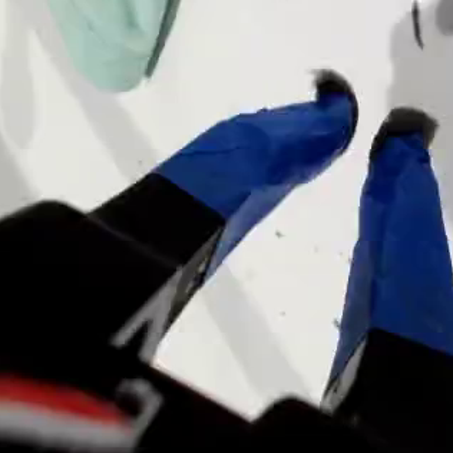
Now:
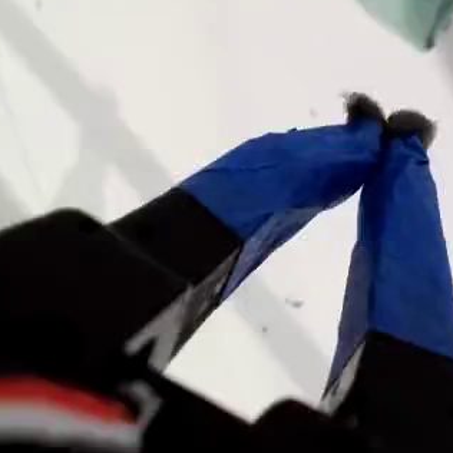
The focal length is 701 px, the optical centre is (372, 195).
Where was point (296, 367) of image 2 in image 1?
[234, 317]
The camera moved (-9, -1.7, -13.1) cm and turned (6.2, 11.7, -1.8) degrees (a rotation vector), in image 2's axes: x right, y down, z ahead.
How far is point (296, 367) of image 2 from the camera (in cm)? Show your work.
Same point in image 1: (234, 317)
Lens distortion: small
Without the rotation = (234, 317) rotated by (-6.2, -11.7, 1.8) degrees = (65, 401)
Parallax in x = 65 - 296 = -231 px
Pixels from centre = 65 - 372 = -307 px
Depth = (focal length · move right - pixels from centre · move ahead) / parallax = (701 · (-9) - (-307) · (-13.1)) / (-231) = (-6309 - 4021.7) / (-231) = -10330.7 / (-231) = 44.7 cm
